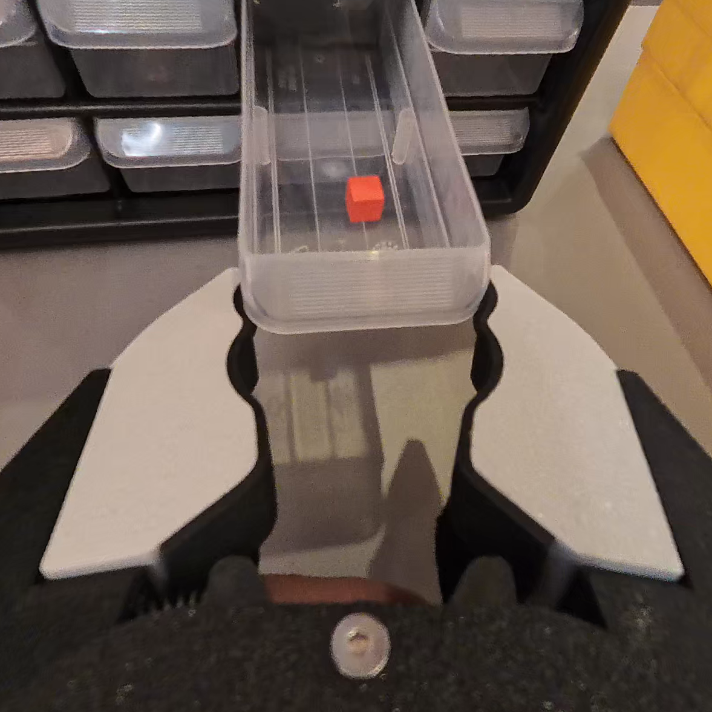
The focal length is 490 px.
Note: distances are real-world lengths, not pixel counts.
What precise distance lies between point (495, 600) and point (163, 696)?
0.116 ft

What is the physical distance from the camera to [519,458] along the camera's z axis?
0.074 meters

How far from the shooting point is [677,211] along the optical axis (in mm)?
243

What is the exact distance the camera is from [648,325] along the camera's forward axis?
0.730 feet

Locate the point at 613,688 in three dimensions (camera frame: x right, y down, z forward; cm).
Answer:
(2.4, 3.1, 4.9)

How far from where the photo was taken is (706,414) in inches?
8.03

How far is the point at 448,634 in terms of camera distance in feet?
0.174

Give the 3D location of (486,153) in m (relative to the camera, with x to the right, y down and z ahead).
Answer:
(0.057, -0.089, 0.201)

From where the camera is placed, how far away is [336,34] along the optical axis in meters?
0.157

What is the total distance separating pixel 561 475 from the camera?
0.236 feet

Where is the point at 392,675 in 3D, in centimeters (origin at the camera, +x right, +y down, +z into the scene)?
(0.4, 3.0, 5.1)

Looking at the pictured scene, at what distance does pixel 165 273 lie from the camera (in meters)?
0.216

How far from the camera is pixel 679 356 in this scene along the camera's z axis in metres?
0.216
